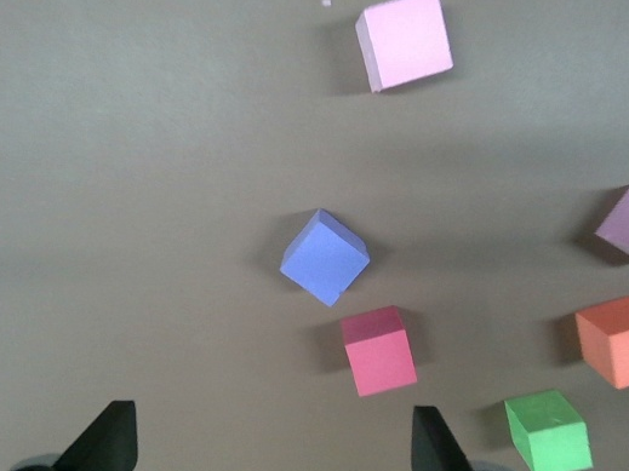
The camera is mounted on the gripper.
1. lateral/vertical alignment correction for the green block at pixel x=549, y=435
0.262 meters to the right / 0.153 meters down.
2. How far is it from the fingertips to the pink block at pixel x=375, y=334?
Around 0.301 meters.
3. remaining fingertip advance to the green block at pixel x=549, y=435?
Around 0.303 meters.
